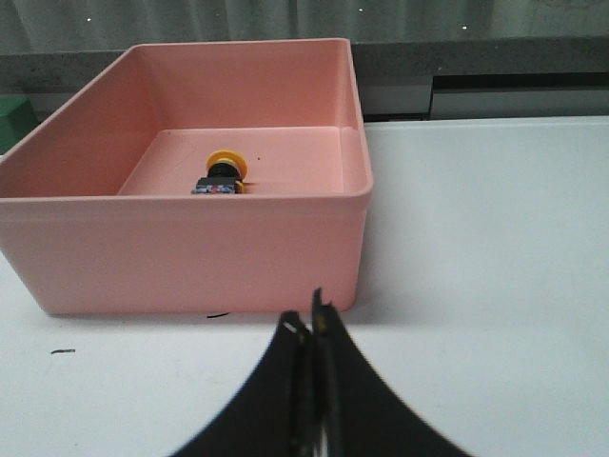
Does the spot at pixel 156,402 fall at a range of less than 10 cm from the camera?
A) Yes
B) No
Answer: B
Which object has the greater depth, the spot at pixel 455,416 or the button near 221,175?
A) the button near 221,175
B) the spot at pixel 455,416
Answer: A
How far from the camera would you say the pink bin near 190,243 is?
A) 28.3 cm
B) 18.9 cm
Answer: A
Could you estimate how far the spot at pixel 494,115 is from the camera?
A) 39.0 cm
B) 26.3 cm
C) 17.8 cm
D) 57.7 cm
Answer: D
